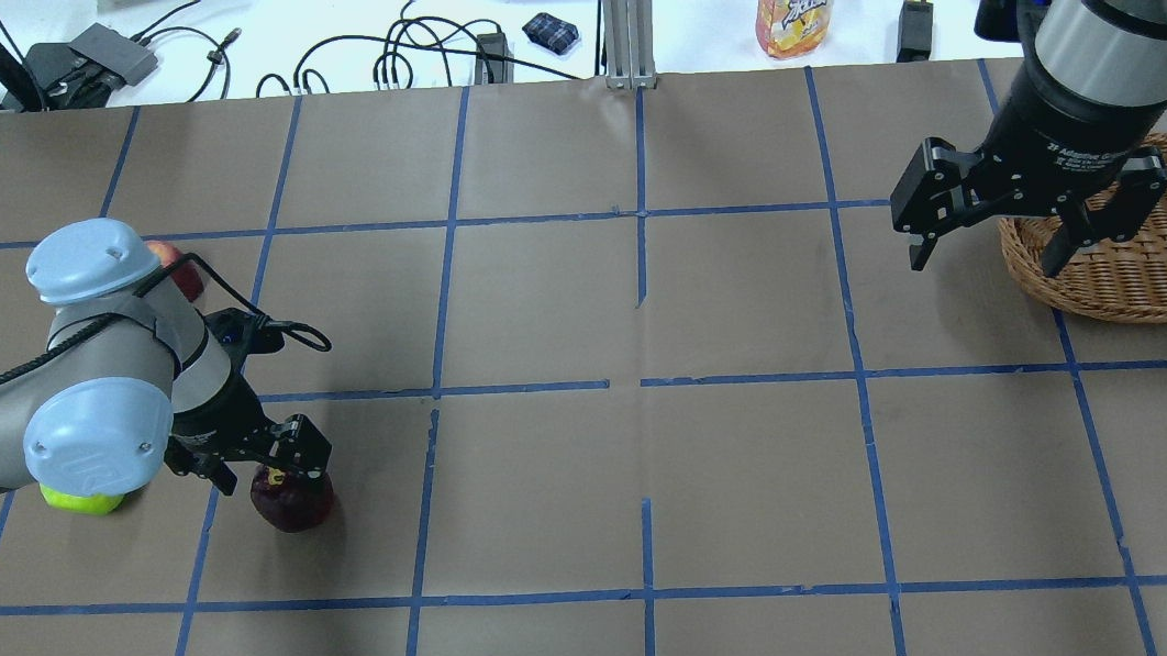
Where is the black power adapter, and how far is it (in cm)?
(915, 20), 116.1 cm
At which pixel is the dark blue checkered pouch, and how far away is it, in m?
(554, 34), 1.206 m
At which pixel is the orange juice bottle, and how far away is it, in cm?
(785, 29), 114.3 cm
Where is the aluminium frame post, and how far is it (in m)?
(630, 62), 1.027 m
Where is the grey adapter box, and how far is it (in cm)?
(131, 59), 122.8 cm
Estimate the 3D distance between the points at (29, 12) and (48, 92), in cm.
25.9
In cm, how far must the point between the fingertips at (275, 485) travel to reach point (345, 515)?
8.5
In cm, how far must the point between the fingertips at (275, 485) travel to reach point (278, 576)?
10.3
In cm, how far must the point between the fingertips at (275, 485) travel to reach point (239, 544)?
10.3
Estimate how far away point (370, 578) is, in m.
0.804
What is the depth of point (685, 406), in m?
0.871
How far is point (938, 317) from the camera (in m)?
0.901
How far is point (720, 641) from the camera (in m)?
0.765
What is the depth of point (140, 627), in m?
0.800
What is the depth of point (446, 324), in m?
0.936
